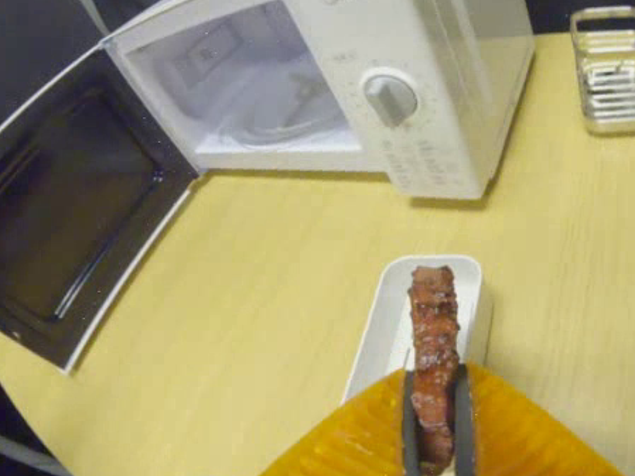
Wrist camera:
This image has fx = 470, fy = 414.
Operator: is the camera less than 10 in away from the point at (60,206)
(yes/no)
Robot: No
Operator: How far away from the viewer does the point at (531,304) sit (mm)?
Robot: 282 mm
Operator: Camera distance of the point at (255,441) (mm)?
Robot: 318 mm
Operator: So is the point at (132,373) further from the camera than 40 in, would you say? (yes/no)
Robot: No
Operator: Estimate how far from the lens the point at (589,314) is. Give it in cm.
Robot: 25.5 cm
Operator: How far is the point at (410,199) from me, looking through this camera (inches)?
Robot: 16.2 in
